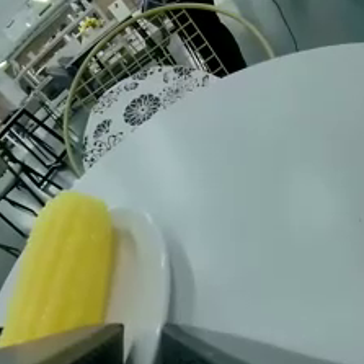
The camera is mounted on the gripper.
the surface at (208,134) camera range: 20.0 cm
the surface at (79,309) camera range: 11.4 cm
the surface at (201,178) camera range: 17.0 cm
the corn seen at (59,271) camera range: 10.8 cm
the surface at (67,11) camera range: 358.3 cm
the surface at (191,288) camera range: 12.0 cm
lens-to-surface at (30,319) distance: 10.2 cm
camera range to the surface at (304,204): 12.0 cm
